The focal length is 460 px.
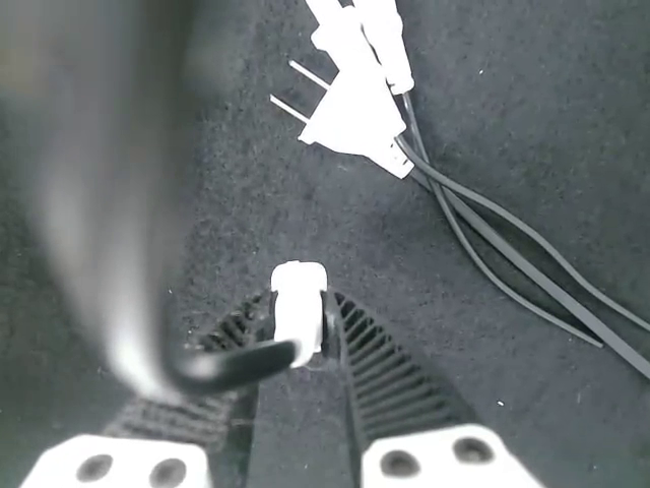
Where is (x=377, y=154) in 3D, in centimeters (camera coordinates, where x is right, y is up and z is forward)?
(2.0, 2.8, 15.7)

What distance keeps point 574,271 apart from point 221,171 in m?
0.133

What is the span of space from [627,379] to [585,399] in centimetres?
1.8

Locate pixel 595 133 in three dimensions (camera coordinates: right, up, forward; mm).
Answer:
(95, 36, 160)

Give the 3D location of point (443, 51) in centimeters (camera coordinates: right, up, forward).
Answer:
(4.1, 6.1, 15.3)

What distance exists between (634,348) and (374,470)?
16.1 centimetres

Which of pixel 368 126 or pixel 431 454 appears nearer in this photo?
pixel 431 454

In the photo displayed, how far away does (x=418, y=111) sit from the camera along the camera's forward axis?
6.23 inches

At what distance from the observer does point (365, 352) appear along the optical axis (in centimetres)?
9.8

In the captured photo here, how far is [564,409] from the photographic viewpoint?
0.627 ft

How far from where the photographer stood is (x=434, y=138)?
161mm

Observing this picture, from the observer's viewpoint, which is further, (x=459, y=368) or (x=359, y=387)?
(x=459, y=368)

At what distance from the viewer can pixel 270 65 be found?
154 millimetres

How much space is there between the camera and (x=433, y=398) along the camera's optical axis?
0.086 m

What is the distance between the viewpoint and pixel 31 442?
20.1 cm

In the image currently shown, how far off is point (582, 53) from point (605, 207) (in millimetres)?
55

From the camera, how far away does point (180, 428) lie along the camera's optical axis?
80 mm

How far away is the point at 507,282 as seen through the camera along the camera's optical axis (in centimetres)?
17.6

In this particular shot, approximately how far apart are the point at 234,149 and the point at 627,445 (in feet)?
0.670

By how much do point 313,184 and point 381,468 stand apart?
0.109 m

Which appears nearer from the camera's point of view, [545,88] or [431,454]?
[431,454]

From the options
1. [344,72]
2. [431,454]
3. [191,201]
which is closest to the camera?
[431,454]

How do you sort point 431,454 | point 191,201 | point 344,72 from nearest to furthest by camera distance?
point 431,454
point 344,72
point 191,201
